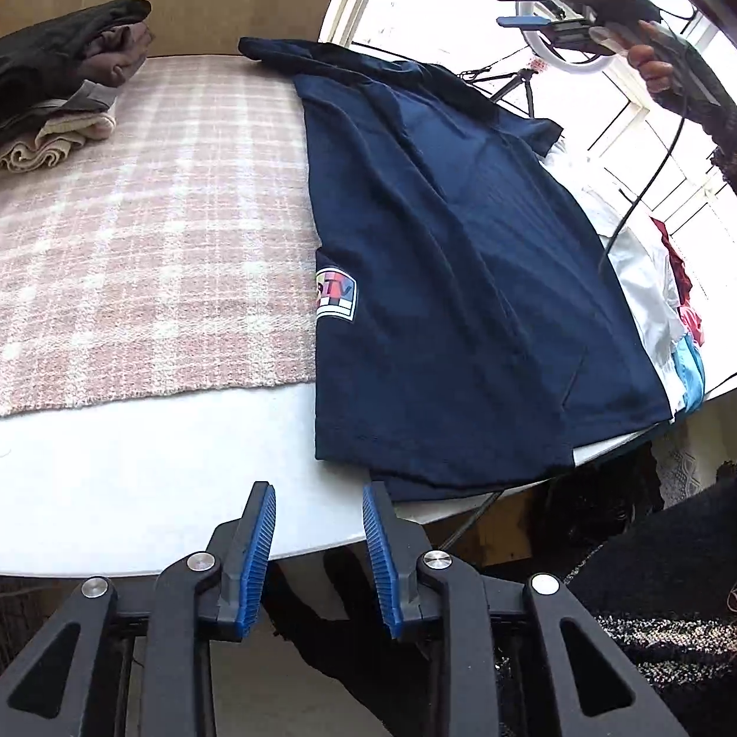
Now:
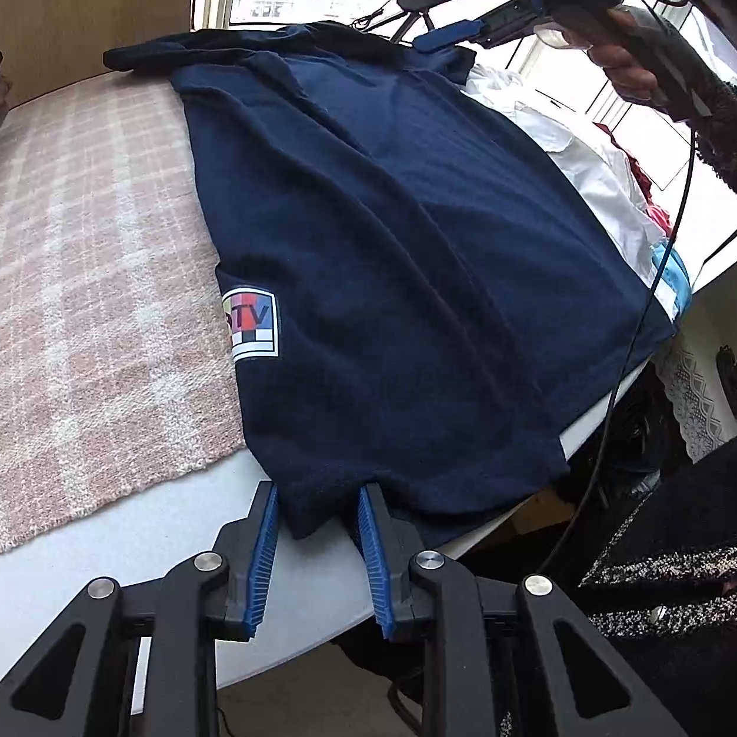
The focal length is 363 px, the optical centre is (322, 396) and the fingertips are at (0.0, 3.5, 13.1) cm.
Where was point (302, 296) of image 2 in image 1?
[371, 294]
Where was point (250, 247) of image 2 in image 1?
[344, 243]
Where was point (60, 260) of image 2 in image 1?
[185, 204]
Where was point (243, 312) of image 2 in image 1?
[333, 285]
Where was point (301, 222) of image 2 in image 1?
[384, 238]
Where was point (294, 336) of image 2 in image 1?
[364, 316]
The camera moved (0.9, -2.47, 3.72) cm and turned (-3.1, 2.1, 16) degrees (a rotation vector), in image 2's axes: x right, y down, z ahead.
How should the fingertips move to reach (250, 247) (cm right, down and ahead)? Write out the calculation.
Match in image 1: (344, 243)
Lens distortion: too large to triangulate
Depth by eye ≈ 14.8 cm
Right of the camera ≈ -3.1 cm
Down from the camera ≈ -6.5 cm
Offset = (right, down, depth) - fingertips = (-3.1, -6.5, 14.8) - (0.0, 3.5, 13.1) = (-3.1, -10.0, 1.7) cm
If I closed now, would that point be between the fingertips? no
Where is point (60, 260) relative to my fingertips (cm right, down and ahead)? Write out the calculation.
Match in image 1: (185, 204)
Lens distortion: too large to triangulate
Depth by eye ≈ 14.4 cm
Right of the camera ≈ -13.8 cm
Down from the camera ≈ -7.1 cm
Offset = (right, down, depth) - fingertips = (-13.8, -7.1, 14.4) - (0.0, 3.5, 13.1) = (-13.8, -10.6, 1.3) cm
If I closed now, would that point be between the fingertips? no
